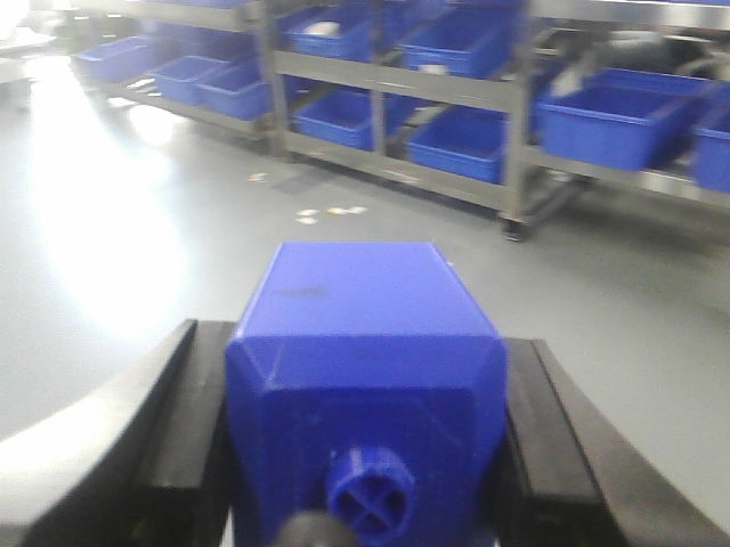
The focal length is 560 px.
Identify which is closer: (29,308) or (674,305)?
(674,305)

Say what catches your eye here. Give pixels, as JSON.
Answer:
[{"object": "steel rack", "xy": [388, 87]}]

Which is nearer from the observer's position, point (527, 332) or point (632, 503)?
point (632, 503)

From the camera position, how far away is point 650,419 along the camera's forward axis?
1.389m

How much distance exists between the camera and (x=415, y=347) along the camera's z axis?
0.085 metres

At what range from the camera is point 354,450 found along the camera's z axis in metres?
0.082

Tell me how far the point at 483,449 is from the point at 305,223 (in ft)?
7.740

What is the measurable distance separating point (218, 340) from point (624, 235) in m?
2.193

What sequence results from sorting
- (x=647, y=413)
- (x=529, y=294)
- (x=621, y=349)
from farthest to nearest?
(x=529, y=294) > (x=621, y=349) > (x=647, y=413)

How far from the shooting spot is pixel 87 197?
2.684 m

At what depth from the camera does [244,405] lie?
0.274ft

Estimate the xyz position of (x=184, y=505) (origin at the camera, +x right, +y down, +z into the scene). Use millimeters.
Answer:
(-22, 34, 76)

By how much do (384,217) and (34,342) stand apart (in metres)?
1.352

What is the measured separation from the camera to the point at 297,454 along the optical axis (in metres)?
0.082

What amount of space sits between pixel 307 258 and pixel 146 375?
4.1cm

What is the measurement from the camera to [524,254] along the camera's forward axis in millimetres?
1948

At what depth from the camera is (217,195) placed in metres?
2.613

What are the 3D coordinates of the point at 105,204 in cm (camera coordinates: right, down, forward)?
(-112.5, -20.3, 261.5)
